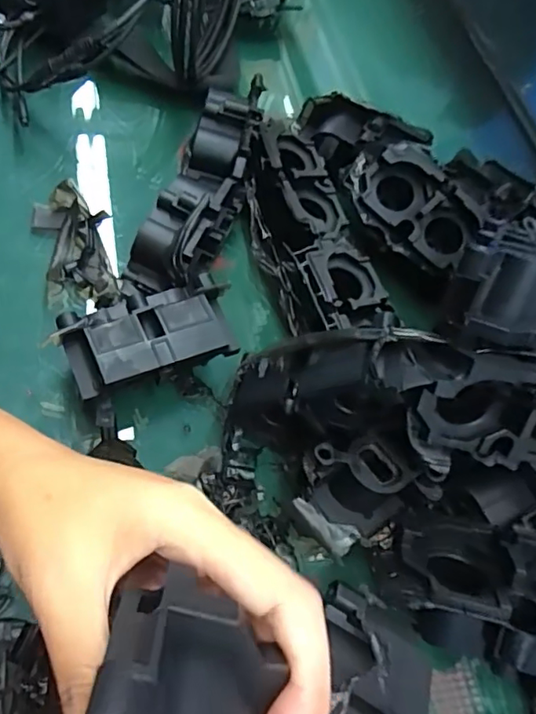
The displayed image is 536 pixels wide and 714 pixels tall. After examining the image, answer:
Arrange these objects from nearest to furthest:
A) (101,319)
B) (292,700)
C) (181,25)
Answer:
(292,700) < (101,319) < (181,25)

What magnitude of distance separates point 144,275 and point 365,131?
214mm

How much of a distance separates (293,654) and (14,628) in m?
0.18

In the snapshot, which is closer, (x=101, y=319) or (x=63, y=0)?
(x=101, y=319)

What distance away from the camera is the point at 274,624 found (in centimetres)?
15.4

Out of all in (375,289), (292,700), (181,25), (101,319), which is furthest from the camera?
(181,25)

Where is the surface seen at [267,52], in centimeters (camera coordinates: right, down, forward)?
(-0.8, -31.7, 57.4)

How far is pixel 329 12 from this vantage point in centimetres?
117.6

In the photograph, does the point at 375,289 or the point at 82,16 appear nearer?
the point at 375,289

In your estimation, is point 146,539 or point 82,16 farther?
point 82,16

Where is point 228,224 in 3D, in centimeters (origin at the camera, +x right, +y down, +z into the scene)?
(-3.4, -10.1, 41.6)

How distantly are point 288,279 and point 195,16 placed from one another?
0.743 feet

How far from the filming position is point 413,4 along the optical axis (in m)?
0.77

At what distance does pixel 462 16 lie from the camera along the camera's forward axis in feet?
2.17

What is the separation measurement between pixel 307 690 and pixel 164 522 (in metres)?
0.06

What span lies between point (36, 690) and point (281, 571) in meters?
0.17

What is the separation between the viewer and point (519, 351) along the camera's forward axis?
0.979 feet

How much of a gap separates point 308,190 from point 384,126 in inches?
3.63

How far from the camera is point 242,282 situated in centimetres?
43.5

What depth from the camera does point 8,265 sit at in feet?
1.14

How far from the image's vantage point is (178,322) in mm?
315

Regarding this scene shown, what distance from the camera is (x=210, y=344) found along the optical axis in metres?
0.32

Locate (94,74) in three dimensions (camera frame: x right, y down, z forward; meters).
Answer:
(-0.155, -0.250, 0.455)
